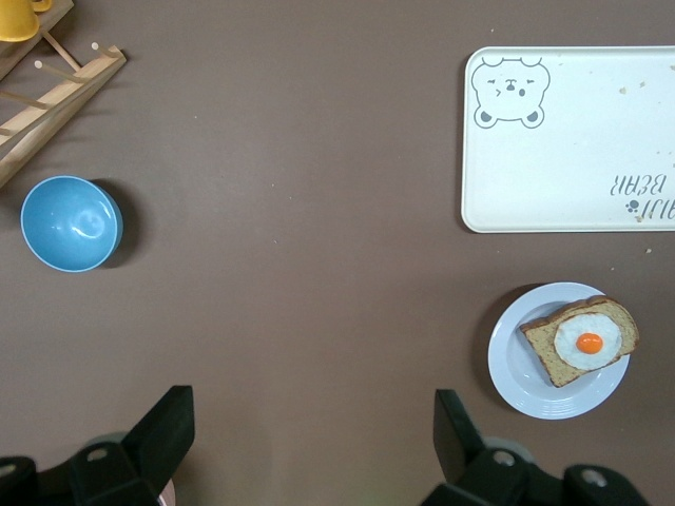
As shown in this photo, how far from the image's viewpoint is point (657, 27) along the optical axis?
0.59 m

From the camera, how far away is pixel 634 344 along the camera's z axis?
0.59 m

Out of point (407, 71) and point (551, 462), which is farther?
point (551, 462)

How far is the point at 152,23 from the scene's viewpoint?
22.74 inches

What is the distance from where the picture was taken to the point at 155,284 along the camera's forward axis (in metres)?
0.63

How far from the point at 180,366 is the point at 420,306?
390mm

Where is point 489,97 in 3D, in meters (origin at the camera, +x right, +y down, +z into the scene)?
(0.219, -0.235, 0.597)

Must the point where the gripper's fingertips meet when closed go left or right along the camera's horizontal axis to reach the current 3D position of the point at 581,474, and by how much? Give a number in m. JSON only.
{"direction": "right", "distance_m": 0.068}

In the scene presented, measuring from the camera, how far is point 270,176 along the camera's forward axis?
60.9 centimetres

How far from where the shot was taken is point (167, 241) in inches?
24.40

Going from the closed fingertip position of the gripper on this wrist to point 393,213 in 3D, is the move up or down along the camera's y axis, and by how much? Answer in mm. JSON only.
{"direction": "up", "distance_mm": 129}

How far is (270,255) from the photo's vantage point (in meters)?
0.62

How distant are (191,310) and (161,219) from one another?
146 millimetres

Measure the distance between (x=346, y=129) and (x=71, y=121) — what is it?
15.88 inches

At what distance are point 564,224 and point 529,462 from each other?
60.7 cm

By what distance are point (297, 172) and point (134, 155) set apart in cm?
24.3

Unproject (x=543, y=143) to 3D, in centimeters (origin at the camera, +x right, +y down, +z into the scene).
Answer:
(30.3, -17.0, 60.8)

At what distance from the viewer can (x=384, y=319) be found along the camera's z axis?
64.2 cm

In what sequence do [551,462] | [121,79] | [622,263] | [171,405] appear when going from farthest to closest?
[551,462]
[622,263]
[121,79]
[171,405]

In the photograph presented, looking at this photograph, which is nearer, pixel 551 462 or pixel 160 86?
pixel 160 86

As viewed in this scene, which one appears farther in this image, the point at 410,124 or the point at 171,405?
the point at 410,124

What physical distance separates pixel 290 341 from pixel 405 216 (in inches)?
10.37

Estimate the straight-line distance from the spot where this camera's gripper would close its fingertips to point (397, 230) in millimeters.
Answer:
481

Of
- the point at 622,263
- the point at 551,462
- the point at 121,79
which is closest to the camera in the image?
the point at 121,79

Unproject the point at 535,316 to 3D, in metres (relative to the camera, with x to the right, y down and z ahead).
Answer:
(0.299, 0.091, 0.627)

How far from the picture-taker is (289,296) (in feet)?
2.08

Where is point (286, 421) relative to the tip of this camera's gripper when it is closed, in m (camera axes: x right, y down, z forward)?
(-0.078, 0.203, 0.498)
